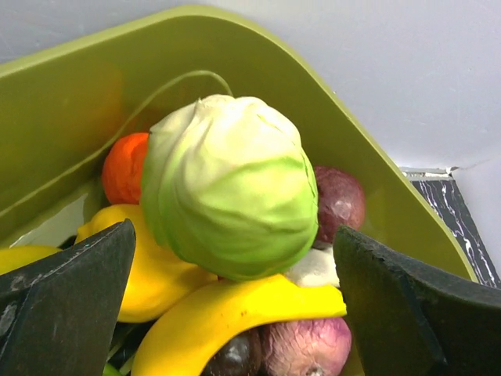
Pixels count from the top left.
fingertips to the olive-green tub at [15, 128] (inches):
3.9
